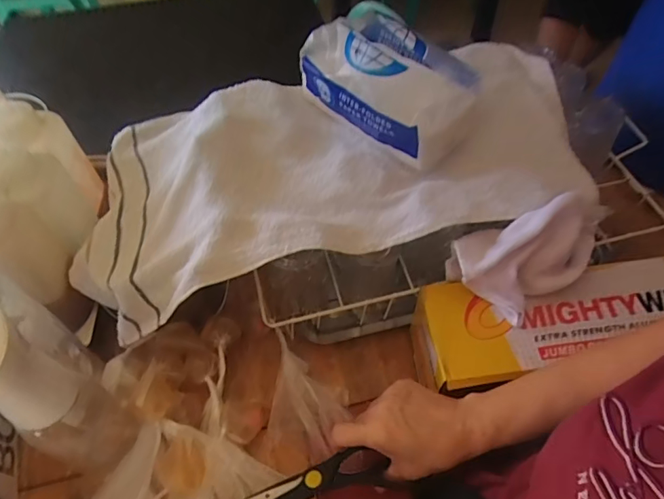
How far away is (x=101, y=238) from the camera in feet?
1.771

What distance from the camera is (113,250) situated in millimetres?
524

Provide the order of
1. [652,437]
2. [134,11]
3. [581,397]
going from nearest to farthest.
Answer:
[652,437]
[581,397]
[134,11]

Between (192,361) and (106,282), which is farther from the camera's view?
(192,361)

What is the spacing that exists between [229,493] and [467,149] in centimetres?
46.3

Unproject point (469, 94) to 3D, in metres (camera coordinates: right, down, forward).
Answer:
(0.151, -0.170, 0.526)

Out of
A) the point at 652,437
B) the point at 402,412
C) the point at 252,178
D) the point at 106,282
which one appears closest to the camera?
the point at 652,437

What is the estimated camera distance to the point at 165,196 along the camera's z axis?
1.780 feet

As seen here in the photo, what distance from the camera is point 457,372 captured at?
18.22 inches

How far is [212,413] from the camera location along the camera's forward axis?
1.760 feet

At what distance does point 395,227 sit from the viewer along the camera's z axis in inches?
19.95

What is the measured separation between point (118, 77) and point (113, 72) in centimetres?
2.2

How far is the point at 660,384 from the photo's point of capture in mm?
232

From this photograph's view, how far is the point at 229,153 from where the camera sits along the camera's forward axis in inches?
21.37

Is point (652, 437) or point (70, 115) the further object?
point (70, 115)

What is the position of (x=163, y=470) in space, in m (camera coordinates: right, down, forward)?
(-0.170, 0.224, 0.485)

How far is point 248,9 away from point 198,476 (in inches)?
49.62

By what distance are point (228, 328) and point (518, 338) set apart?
32.8 cm

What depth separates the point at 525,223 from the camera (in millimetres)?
485

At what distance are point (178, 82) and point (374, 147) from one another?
3.626 feet

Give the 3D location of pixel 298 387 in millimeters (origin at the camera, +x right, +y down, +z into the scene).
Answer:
(-38, 156, 542)

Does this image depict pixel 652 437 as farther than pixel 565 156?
No

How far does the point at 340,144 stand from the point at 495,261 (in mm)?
230
